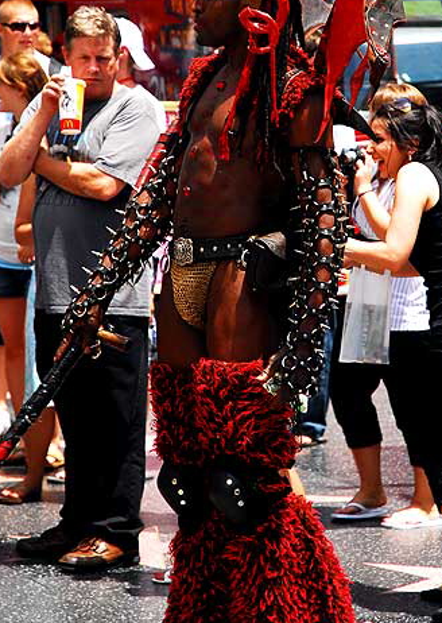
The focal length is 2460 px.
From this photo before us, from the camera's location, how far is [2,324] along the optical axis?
11.9 meters

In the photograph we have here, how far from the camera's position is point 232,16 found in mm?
6405

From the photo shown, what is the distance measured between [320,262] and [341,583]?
873 millimetres

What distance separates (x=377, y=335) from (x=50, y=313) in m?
1.46

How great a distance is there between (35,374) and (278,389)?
5.44 m

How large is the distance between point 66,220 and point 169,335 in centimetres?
282

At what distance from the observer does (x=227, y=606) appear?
6390 mm

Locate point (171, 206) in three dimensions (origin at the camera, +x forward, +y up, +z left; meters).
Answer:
(6.89, 0.29, 0.14)

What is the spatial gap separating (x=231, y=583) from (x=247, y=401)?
492 mm

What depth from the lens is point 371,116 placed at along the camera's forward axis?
9207 mm

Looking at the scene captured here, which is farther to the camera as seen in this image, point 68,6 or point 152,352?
point 68,6

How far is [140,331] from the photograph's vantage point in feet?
31.3

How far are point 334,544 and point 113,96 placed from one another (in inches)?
78.3

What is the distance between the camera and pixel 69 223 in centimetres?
938

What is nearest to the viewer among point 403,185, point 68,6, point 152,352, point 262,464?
point 262,464

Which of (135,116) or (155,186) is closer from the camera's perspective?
(155,186)

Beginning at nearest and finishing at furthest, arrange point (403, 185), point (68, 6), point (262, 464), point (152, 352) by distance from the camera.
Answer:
point (262, 464), point (403, 185), point (152, 352), point (68, 6)

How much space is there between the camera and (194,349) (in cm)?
656

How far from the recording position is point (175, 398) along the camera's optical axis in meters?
6.44

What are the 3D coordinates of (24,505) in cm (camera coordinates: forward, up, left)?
(1078, -85, 86)

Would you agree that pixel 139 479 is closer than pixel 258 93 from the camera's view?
No

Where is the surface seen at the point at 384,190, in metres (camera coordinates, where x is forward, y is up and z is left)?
(10.24, 0.50, -0.68)

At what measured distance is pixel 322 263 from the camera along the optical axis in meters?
6.16
